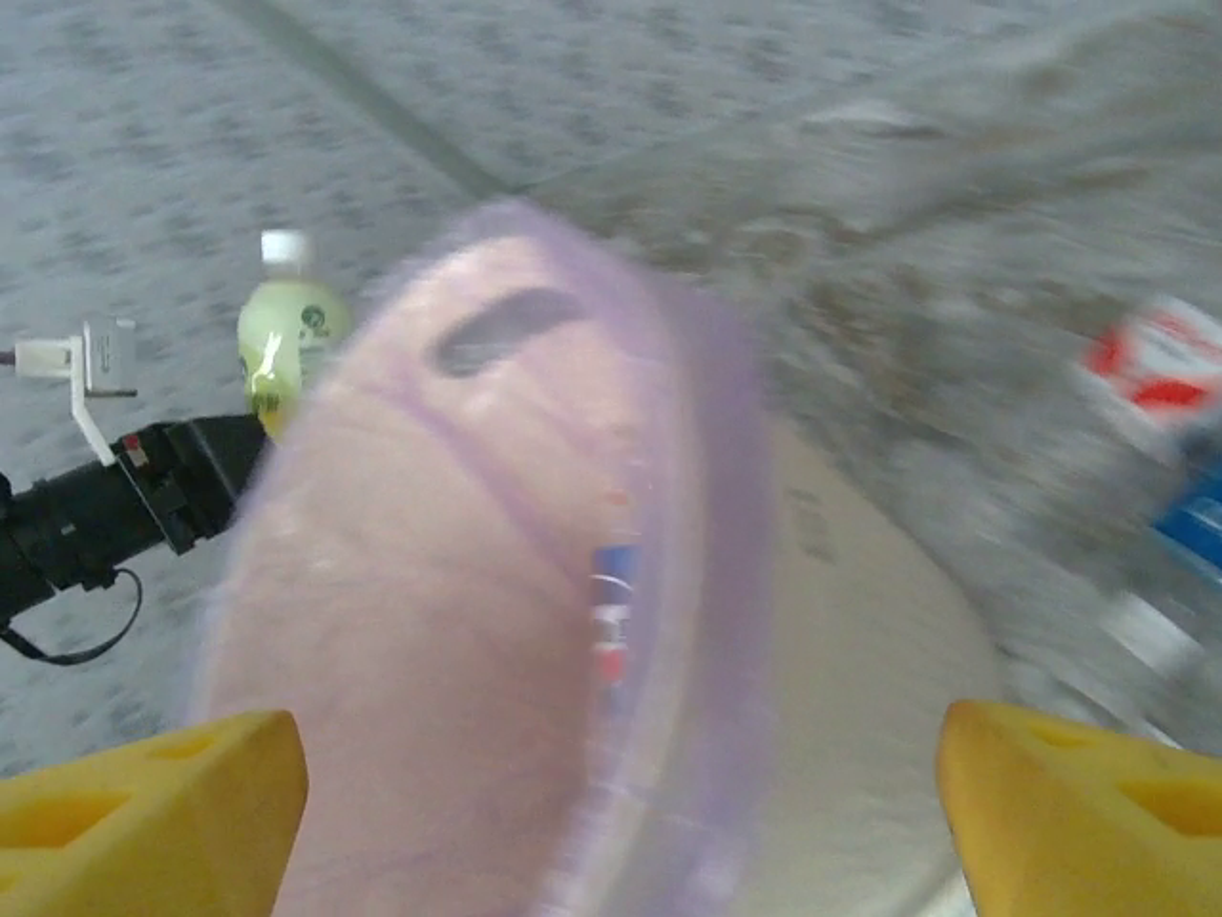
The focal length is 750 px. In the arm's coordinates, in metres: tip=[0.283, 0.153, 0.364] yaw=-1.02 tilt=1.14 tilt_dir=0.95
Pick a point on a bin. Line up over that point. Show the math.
Bin: at (573, 574)
Spot straight below the gripper: (1147, 851)
Offset right in the picture ≈ -0.199 m
Offset up in the picture ≈ 0.140 m
Picture right, in the arm's axes = (cos(yaw), sin(yaw)) = (cos(-1.02), sin(-1.02)) = (0.523, -0.852)
Picture up, in the arm's axes = (-sin(yaw), cos(yaw)) = (0.852, 0.523)
Move = offset right × picture right + offset up × picture up = -0.199 × (0.523, -0.852) + 0.140 × (0.852, 0.523) = (0.015, 0.243) m
Goal = tip + move = (0.283, 0.153) + (0.015, 0.243) = (0.298, 0.396) m
Length of the move = √(0.015² + 0.243²) = 0.243 m
Already lined up (within 0.02 m)? 0.243 ≥ 0.02, so no
